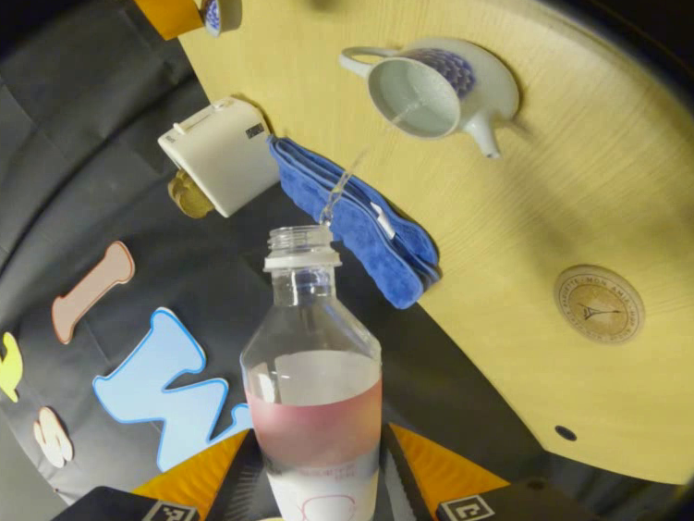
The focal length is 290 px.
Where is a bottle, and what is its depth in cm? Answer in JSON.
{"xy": [313, 351], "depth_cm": 10.0}
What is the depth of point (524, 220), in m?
0.20
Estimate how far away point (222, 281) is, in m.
0.53
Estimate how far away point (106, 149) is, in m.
0.40
